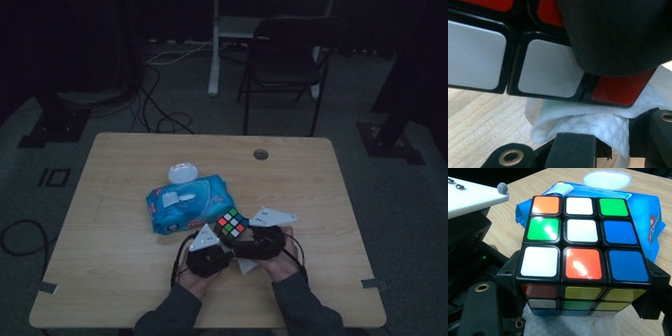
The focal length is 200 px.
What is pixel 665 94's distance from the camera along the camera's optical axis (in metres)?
0.11

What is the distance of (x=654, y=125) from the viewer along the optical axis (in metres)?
0.07

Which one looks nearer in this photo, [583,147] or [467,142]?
[583,147]

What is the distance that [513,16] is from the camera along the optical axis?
0.03m

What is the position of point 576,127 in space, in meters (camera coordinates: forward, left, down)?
(0.080, -0.007, 0.017)

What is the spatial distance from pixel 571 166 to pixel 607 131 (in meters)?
0.02

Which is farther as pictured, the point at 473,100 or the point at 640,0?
the point at 473,100

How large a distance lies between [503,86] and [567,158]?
35 mm

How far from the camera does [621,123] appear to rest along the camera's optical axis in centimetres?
8.4

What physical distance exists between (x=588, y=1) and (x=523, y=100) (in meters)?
0.14

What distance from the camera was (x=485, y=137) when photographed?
0.460 ft

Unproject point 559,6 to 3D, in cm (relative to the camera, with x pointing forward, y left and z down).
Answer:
(3.3, 0.0, -1.3)

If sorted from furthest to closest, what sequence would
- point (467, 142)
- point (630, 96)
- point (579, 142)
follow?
point (467, 142) > point (579, 142) > point (630, 96)

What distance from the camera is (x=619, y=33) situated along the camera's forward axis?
0.097 feet

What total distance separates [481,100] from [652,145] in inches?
4.90

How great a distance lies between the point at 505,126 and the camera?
14.8cm

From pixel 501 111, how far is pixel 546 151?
8.2 centimetres

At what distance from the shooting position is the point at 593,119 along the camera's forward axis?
81mm

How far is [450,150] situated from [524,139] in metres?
0.04

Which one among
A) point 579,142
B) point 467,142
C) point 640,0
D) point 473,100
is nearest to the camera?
point 640,0

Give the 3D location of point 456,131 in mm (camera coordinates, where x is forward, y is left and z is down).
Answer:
(140, 64, 30)

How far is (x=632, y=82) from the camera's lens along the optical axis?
0.05 metres
